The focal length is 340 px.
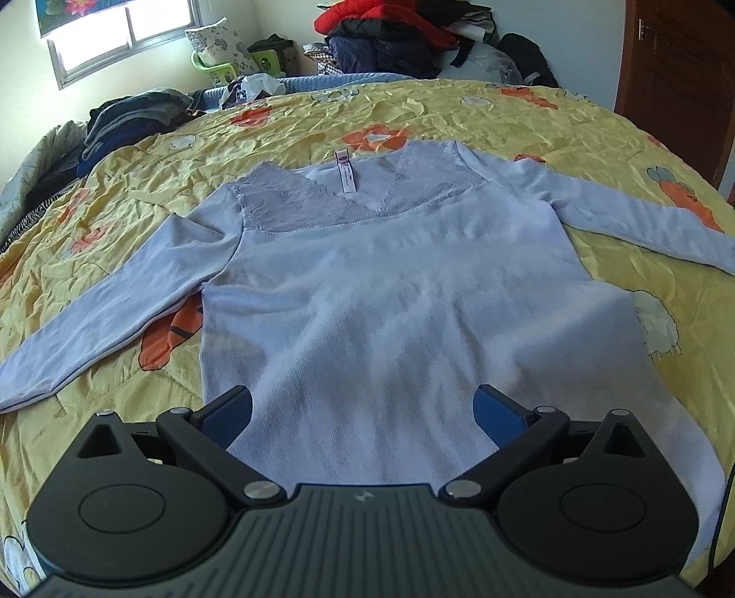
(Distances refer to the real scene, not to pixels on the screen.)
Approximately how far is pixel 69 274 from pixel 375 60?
149.5 centimetres

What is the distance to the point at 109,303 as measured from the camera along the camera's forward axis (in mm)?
258

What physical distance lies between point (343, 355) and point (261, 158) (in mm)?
338

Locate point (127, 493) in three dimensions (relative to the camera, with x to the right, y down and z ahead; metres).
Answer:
(-0.047, 0.037, 0.049)

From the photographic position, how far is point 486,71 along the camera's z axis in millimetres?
1306

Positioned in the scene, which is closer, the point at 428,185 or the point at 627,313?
the point at 627,313

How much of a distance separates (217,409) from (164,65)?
8.414ft

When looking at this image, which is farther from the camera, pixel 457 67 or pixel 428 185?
pixel 457 67

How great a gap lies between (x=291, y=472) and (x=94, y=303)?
0.856 feet

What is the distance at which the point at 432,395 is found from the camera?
0.180 m

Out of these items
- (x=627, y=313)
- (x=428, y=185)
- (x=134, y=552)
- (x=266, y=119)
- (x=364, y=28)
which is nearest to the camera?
(x=134, y=552)

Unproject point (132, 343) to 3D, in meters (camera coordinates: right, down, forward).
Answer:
(-0.182, 0.029, 0.226)

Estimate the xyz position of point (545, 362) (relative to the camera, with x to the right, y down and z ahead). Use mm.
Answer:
(109, 34, 184)

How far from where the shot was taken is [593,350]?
0.182 metres

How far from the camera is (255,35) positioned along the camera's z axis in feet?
6.708

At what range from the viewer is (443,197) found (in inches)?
12.20

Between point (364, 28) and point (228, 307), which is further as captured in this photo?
point (364, 28)

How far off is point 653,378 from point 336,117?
578 mm

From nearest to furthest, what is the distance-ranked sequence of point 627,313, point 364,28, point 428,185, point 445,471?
point 445,471, point 627,313, point 428,185, point 364,28

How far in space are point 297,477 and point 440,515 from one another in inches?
5.00

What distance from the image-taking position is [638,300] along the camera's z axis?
0.209 meters

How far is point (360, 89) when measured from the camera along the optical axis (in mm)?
664

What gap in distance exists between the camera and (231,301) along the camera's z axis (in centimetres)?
24.3
